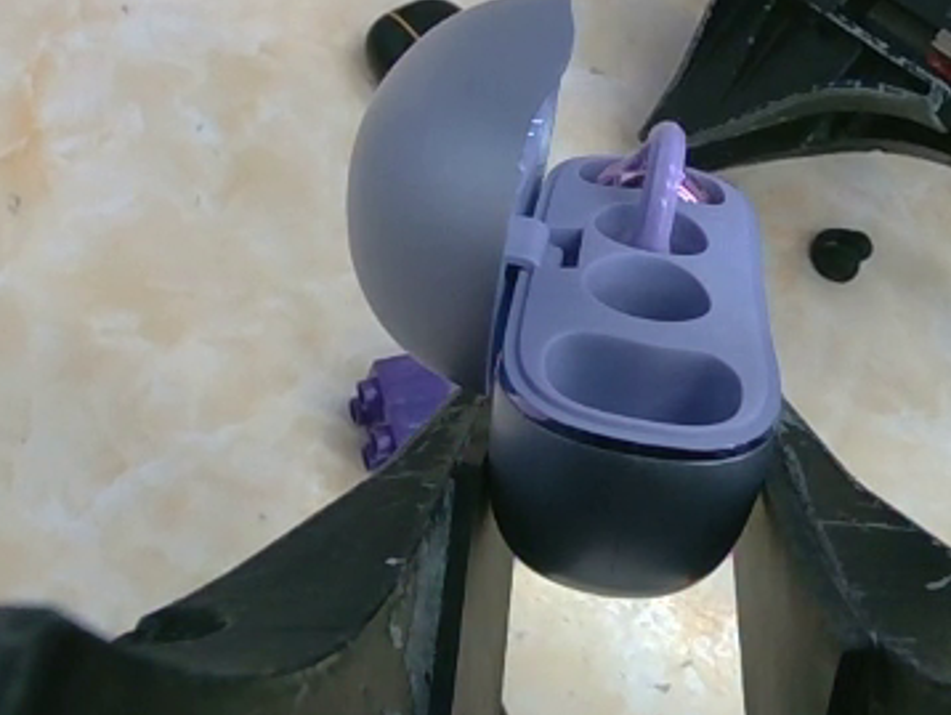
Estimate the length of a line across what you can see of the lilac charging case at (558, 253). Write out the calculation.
True size ≈ 6.3 cm
Opposite edges: (430, 33), (730, 547)
Size in the image = √((730 - 430)² + (547 - 33)²) = 595 px
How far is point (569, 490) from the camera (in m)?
0.102
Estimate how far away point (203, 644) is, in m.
0.068
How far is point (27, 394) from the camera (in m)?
0.345
